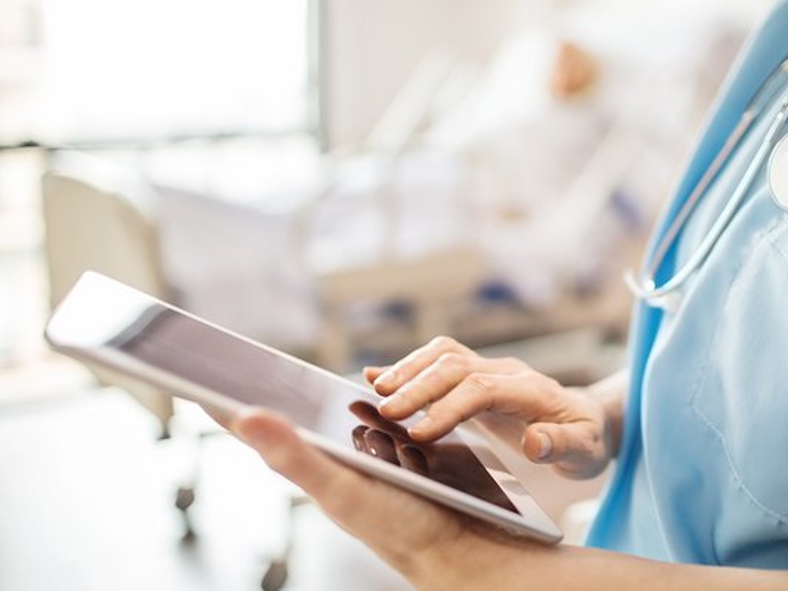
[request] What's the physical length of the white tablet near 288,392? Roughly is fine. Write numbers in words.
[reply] twenty-four centimetres
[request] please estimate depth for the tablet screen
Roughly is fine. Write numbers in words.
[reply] sixty-eight centimetres
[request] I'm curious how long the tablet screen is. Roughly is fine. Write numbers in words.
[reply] twenty centimetres
